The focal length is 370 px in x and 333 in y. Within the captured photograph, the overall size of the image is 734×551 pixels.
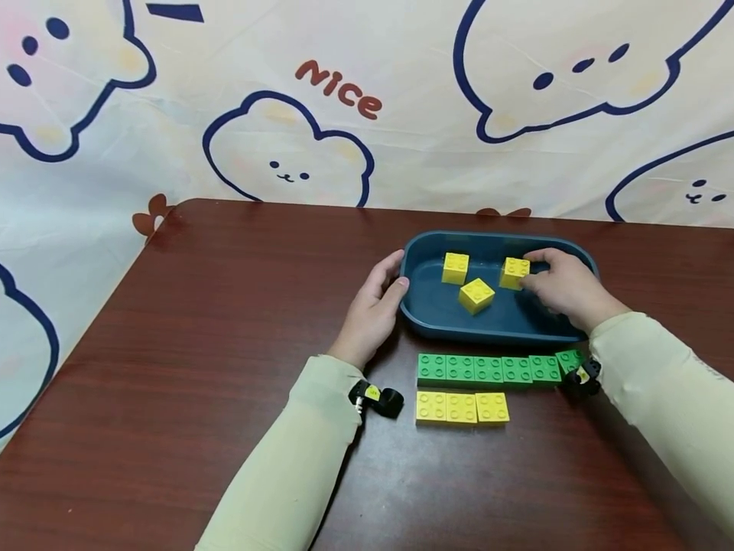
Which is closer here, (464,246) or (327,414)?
(327,414)

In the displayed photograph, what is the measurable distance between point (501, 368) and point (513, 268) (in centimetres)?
15.6

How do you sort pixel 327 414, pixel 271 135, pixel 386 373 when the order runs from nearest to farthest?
pixel 327 414, pixel 386 373, pixel 271 135

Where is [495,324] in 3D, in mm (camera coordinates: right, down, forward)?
(169, 72, 472)

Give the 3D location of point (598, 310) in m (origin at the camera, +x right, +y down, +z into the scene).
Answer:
(0.227, 0.038, 0.346)

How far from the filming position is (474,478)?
37.5cm

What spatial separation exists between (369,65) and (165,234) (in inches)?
17.13

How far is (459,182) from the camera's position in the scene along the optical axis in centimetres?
53.7

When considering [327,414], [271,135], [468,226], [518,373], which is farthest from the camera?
[468,226]

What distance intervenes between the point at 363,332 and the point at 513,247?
255 mm

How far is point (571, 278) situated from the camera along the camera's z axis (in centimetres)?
38.7

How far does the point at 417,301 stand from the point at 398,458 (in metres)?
0.21

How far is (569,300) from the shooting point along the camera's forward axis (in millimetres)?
375

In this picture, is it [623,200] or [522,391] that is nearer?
[522,391]

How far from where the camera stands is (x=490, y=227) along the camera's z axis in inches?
23.18

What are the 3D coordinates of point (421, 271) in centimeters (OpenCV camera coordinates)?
(7.8, -0.6, 51.7)

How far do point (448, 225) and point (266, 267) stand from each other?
11.94 inches

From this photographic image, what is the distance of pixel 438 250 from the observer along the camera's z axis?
20.69 inches

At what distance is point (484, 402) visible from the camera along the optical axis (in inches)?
15.11

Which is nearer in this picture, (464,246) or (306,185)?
(464,246)

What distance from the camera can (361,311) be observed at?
1.378 feet

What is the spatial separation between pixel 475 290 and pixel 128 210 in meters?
0.52

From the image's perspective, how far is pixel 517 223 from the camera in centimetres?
59.3
